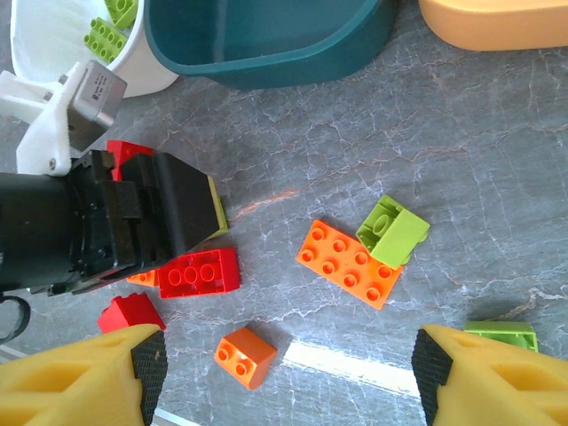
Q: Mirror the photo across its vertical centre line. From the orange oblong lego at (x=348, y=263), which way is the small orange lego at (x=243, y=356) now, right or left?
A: right
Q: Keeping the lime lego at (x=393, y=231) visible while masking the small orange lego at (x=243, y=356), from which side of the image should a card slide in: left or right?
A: left
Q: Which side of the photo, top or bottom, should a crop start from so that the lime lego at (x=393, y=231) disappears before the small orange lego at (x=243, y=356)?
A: top
